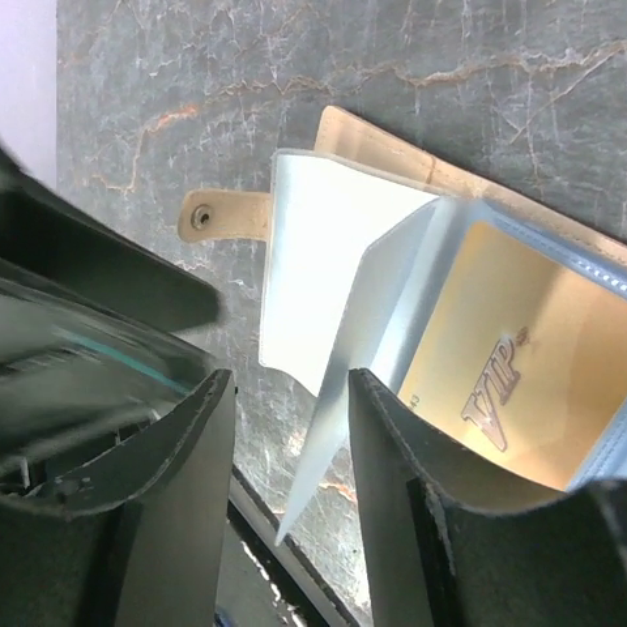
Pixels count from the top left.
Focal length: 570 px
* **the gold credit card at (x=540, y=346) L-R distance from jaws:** Right 0.064 meters.
